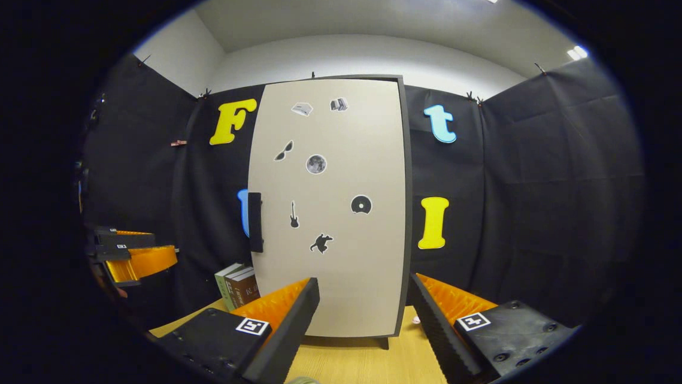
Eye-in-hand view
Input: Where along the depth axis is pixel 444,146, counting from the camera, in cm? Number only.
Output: 91.3
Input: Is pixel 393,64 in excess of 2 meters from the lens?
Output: No
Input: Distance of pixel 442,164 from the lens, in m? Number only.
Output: 0.912
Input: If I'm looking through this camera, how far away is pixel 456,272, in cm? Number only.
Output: 87.0
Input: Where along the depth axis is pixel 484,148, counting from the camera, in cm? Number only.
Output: 92.7
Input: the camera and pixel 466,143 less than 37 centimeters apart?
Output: No
